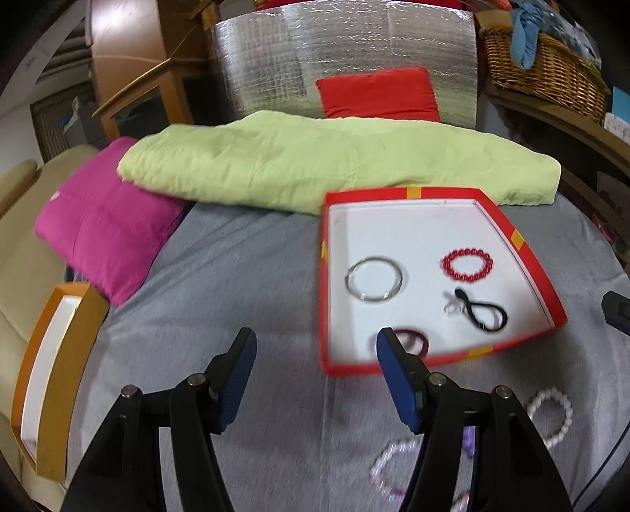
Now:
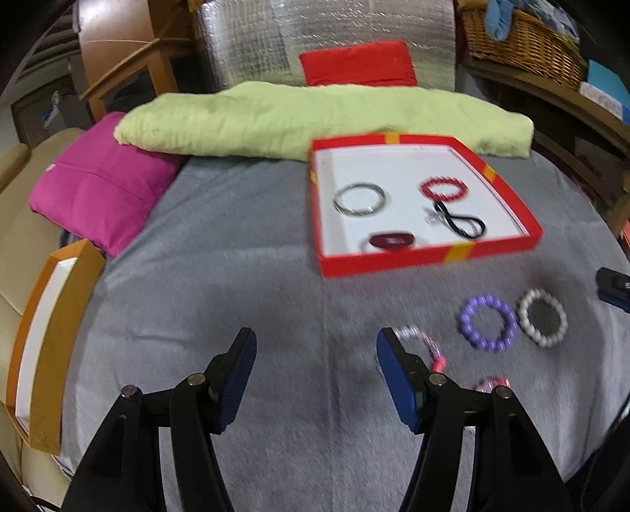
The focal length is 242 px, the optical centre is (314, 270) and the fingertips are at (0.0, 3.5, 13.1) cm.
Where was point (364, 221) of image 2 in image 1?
[376, 308]
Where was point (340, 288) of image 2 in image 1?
[342, 389]
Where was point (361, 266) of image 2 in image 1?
[367, 372]
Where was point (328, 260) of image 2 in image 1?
[332, 367]
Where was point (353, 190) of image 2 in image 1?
[367, 264]
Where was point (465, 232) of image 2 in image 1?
[485, 326]
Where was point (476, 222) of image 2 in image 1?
[498, 311]
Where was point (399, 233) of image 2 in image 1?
[414, 331]
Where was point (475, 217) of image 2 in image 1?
[498, 305]
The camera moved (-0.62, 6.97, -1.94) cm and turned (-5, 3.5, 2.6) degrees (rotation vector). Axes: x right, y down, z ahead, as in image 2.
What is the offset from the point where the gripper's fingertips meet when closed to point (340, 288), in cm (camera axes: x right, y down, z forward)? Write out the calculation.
In image 1: (342, 389)
Lens distortion: too large to triangulate
Estimated depth ≈ 21.6 cm
Right of the camera = (x - centre x) × depth / focal length = (340 - 314) × 21.6 / 242 = 2.3 cm
Down from the camera = (y - centre y) × depth / focal length = (288 - 270) × 21.6 / 242 = 1.6 cm
Offset = (right, down, depth) - fingertips = (2.3, 1.6, 21.6) - (0.0, 3.5, 13.1) = (2.3, -1.9, 8.5) cm
Would closing now pinch that exact spot? no
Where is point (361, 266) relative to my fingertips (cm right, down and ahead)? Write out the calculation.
In image 1: (367, 372)
Lens distortion: too large to triangulate
Estimated depth ≈ 21.3 cm
Right of the camera = (x - centre x) × depth / focal length = (361 - 314) × 21.3 / 242 = 4.1 cm
Down from the camera = (y - centre y) × depth / focal length = (266 - 270) × 21.3 / 242 = -0.4 cm
Offset = (right, down, depth) - fingertips = (4.1, -0.4, 21.3) - (0.0, 3.5, 13.1) = (4.1, -3.9, 8.2) cm
Would closing now pinch that exact spot? no
